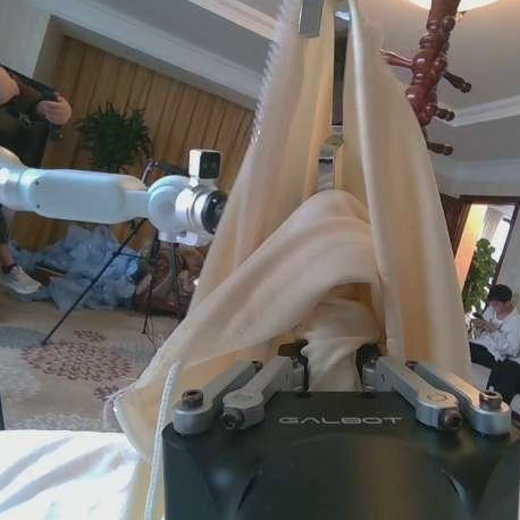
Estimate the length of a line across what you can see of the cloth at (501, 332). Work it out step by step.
Physical span ≈ 44.3 cm
Opposite edges: (492, 354), (511, 311)
Span in the image = √((511 - 492)² + (354 - 311)²) = 47 px
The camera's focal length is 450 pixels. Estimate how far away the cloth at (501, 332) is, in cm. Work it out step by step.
Distance from the camera = focal length · physical span / span in the image = 450 · 44.3 / 47 = 424.1 cm
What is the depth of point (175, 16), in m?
3.598
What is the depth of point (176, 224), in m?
0.672
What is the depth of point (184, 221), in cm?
65.9
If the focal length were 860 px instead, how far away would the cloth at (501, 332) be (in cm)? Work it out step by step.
Distance from the camera = focal length · physical span / span in the image = 860 · 44.3 / 47 = 810.6 cm
